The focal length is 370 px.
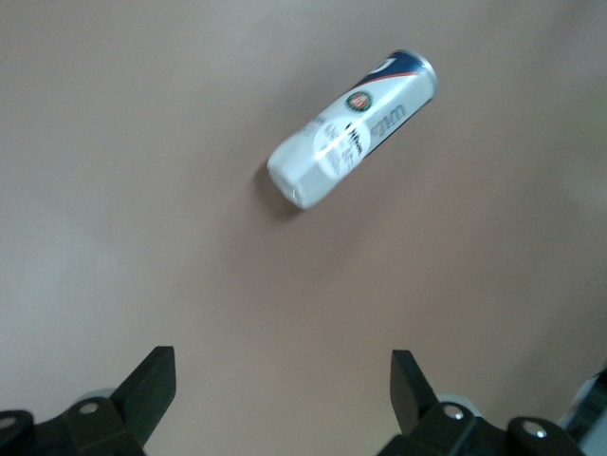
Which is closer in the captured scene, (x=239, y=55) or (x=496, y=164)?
(x=239, y=55)

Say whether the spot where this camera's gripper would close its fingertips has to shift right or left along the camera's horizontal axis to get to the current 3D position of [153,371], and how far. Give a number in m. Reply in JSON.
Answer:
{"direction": "left", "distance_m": 0.044}

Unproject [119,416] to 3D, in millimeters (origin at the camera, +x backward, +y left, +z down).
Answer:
(-109, 56, 55)

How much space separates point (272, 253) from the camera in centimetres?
46.2

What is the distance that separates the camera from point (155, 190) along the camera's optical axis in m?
0.405

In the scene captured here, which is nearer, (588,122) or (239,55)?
(239,55)

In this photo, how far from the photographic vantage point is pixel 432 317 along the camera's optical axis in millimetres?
566

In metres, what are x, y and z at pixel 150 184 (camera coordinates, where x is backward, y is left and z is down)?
(-0.402, 0.171, -0.052)

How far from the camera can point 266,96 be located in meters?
0.433

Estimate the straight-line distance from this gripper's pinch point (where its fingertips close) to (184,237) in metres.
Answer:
0.295

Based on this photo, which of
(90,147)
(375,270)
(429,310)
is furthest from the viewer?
(429,310)

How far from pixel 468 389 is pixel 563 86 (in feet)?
1.714

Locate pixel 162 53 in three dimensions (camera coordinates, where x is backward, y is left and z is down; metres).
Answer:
(-0.388, 0.153, -0.190)

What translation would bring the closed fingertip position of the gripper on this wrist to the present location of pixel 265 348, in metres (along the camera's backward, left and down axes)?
(-0.312, 0.043, 0.088)

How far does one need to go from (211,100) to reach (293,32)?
128 millimetres

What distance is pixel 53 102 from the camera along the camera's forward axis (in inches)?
14.21

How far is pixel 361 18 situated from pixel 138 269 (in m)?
0.406

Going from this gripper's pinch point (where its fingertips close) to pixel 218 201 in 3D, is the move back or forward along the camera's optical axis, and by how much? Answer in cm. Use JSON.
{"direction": "forward", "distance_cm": 26.6}

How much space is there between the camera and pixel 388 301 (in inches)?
20.99

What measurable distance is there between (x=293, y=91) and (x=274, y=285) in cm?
24.0

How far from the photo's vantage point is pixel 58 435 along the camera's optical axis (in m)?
0.100

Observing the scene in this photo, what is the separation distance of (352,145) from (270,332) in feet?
0.834

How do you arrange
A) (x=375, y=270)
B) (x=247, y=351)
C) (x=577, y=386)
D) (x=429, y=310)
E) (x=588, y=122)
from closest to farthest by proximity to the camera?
(x=247, y=351) → (x=375, y=270) → (x=429, y=310) → (x=588, y=122) → (x=577, y=386)

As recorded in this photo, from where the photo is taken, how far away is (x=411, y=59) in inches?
16.64

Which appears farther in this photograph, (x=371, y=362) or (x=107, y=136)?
(x=371, y=362)

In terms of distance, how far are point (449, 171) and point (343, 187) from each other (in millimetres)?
172

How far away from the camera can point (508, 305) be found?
61.9 centimetres
